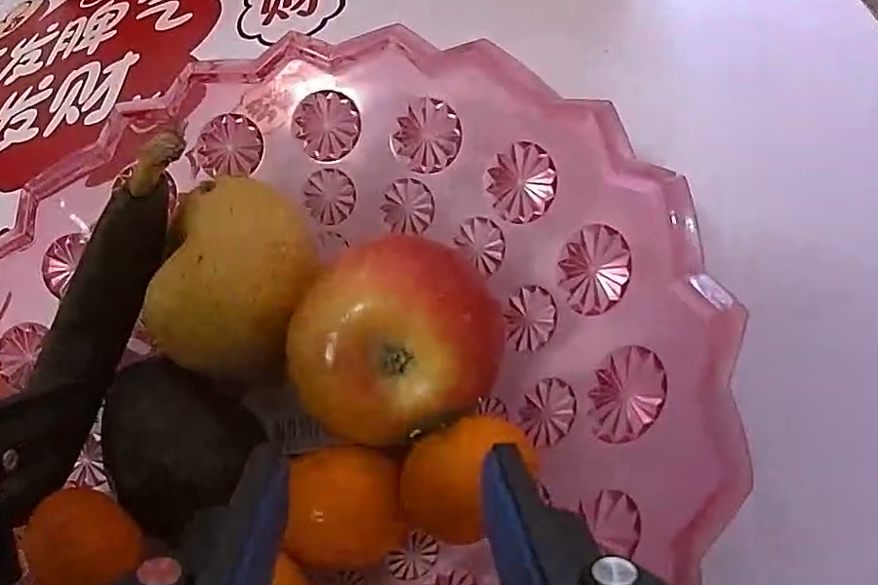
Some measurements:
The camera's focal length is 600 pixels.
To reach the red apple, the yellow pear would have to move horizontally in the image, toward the right.
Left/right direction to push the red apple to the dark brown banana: left.
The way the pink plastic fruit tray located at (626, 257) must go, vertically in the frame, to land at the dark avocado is down.
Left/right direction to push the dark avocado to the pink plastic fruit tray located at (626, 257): right.
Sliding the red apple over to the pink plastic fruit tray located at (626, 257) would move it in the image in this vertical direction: up.
